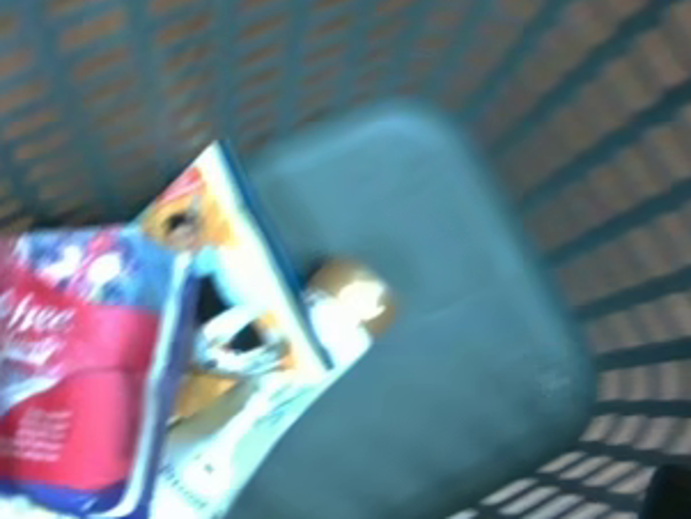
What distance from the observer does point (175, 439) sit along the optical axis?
371 millimetres

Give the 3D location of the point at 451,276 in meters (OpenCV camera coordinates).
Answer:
(0.062, 0.010, 0.467)

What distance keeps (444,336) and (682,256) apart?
0.142m

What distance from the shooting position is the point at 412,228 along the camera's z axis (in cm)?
47.0

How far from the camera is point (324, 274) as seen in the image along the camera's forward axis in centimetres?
40.9

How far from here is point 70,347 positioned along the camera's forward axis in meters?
0.300

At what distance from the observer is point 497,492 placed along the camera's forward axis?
1.372 ft

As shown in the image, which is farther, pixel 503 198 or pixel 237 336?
pixel 503 198

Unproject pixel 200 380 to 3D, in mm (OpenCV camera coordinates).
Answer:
(-72, 60, 365)

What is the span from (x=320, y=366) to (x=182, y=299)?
81 mm

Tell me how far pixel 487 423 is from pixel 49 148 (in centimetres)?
28.7

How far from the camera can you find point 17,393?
29.9cm

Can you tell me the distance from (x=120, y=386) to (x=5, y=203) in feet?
0.402

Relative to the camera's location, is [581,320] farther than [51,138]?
Yes

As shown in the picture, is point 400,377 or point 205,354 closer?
point 205,354

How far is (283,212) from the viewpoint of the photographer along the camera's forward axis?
1.503 feet

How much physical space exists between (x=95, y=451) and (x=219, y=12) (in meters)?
0.182

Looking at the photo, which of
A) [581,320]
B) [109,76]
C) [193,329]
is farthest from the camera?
[581,320]

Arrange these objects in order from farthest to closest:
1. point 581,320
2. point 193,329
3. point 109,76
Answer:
point 581,320, point 193,329, point 109,76

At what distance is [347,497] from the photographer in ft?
1.395

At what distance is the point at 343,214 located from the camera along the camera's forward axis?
1.526 ft

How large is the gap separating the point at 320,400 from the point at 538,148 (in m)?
0.185

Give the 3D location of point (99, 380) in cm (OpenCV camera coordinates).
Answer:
(-10.0, 4.9, 29.4)
